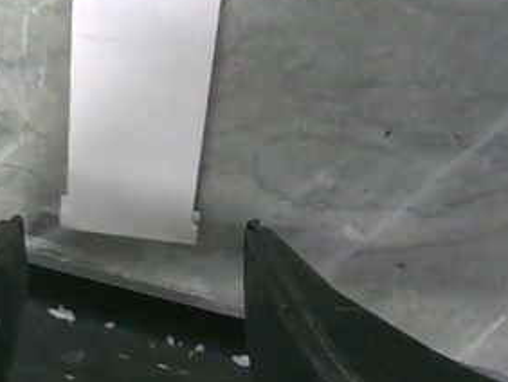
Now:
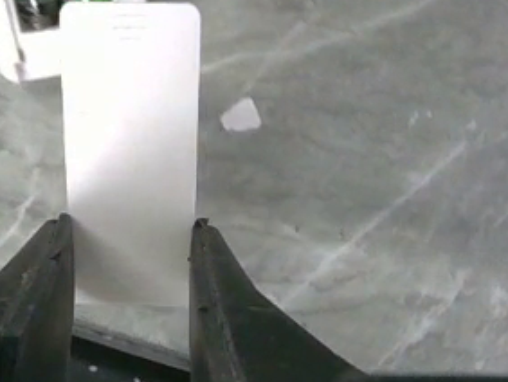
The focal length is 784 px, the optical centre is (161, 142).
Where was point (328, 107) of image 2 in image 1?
out of view
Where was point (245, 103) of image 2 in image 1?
out of view
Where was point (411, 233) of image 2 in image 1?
out of view
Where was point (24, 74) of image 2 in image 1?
out of view
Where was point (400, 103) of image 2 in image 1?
out of view
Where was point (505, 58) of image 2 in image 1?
out of view
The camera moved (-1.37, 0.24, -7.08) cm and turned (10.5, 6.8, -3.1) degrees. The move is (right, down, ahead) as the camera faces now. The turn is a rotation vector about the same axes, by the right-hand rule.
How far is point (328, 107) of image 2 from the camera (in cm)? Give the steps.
Same point in image 1: out of view, so can't triangulate
Depth by eye ≈ 19.9 cm
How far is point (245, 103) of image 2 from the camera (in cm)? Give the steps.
Same point in image 1: out of view, so can't triangulate
Depth by eye ≈ 19.9 cm
